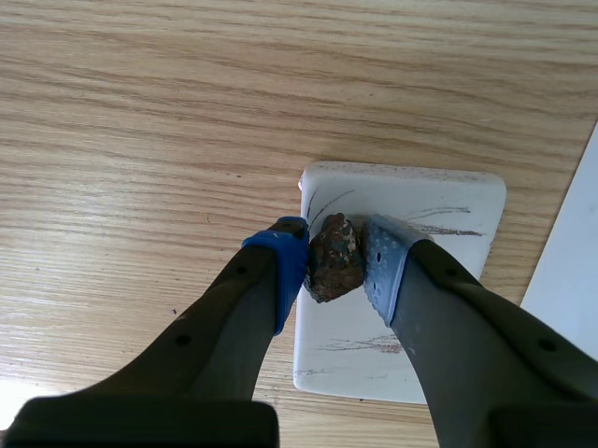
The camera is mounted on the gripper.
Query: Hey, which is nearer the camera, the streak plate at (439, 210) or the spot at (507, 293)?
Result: the streak plate at (439, 210)
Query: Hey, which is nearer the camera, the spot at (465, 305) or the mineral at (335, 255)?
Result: the spot at (465, 305)
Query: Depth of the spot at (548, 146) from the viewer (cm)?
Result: ~11.5 cm
